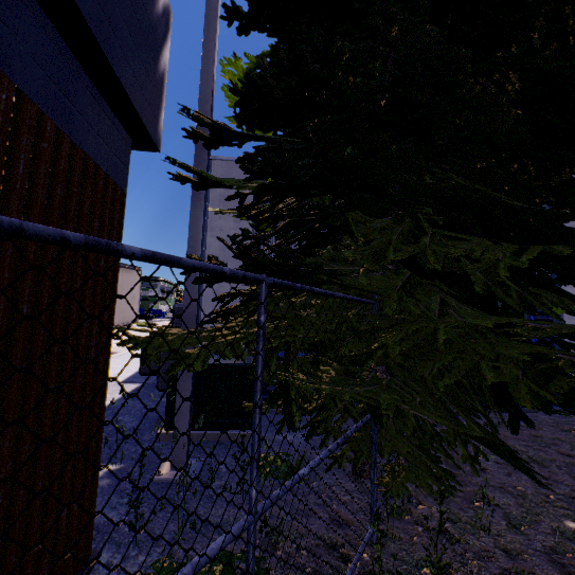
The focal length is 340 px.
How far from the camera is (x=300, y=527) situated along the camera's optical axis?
325 cm

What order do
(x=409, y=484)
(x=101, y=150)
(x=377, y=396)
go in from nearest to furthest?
(x=377, y=396)
(x=101, y=150)
(x=409, y=484)

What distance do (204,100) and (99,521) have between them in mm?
4857

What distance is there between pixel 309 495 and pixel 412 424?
135 centimetres

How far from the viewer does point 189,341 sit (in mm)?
3718

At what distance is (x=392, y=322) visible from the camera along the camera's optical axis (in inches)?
107

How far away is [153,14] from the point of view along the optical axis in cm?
284

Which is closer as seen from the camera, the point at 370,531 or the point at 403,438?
the point at 370,531

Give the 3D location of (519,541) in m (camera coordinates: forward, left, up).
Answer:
(3.17, -2.16, -2.35)

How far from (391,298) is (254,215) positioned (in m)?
3.53

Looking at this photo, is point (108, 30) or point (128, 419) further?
point (128, 419)

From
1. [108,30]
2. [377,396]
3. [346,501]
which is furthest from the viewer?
[346,501]

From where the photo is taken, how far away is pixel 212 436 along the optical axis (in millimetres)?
5139

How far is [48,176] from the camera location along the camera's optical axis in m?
1.90

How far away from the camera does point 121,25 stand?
2.24 meters

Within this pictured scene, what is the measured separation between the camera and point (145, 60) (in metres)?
2.73

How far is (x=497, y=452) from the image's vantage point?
165 centimetres

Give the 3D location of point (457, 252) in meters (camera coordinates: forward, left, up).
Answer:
(2.78, -1.43, 0.29)

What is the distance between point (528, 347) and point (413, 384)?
1203mm

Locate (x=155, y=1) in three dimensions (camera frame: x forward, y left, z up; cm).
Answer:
(287, 113, 246)

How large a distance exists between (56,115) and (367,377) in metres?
2.39

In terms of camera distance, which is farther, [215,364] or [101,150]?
[215,364]

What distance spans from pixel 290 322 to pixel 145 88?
2299 millimetres
